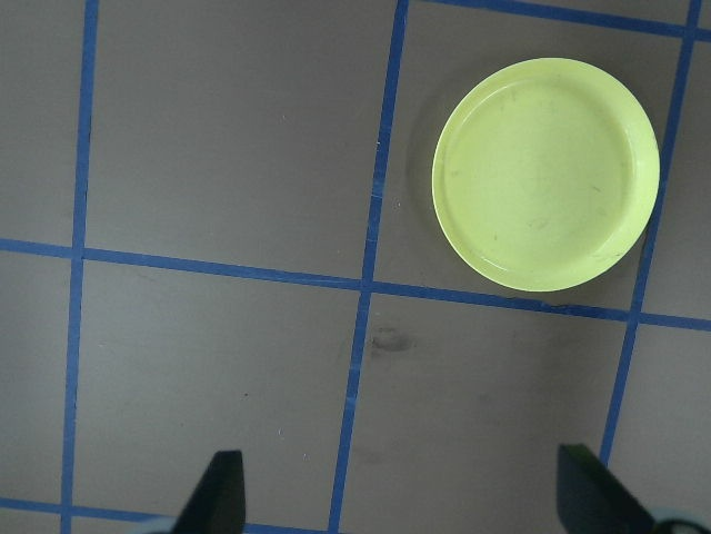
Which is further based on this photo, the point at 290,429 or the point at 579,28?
the point at 290,429

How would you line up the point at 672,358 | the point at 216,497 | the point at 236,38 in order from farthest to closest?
the point at 672,358 → the point at 236,38 → the point at 216,497

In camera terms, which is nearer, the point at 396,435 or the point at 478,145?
the point at 478,145

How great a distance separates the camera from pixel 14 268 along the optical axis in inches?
17.19

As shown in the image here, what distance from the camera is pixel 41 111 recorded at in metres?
0.417

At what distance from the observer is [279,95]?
420mm

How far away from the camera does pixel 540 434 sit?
47.4 cm

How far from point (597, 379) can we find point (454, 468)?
0.153m

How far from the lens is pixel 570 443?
0.476 m

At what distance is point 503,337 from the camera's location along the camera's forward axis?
45.8cm

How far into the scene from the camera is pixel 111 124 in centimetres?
42.0

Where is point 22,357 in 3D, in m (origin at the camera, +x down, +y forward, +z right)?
(0.080, 0.449, -0.296)

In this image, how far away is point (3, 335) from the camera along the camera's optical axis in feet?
1.462

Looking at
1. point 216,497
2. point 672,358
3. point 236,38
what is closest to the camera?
point 216,497

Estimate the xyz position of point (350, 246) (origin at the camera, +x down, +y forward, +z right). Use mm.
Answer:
(-17, 441, -8)

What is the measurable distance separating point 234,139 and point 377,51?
136mm

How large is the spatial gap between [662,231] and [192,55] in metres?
0.423

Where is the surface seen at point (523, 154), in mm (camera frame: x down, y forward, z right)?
(-93, 428, 136)

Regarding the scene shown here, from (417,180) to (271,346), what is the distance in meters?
0.192

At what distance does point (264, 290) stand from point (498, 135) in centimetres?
23.6

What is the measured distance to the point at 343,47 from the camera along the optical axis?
16.35 inches

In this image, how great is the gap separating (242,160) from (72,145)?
139 mm
